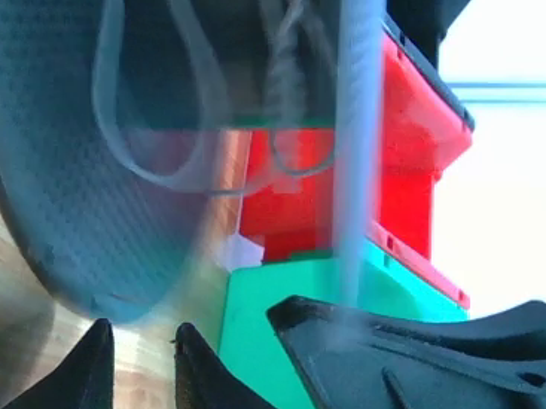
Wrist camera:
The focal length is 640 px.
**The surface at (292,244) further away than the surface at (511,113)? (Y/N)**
N.

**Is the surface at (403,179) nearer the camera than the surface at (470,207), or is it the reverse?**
The surface at (403,179).

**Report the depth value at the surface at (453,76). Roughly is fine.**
88 centimeters.

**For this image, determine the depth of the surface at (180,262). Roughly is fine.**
25 centimeters.

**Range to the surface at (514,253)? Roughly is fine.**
83 centimeters.

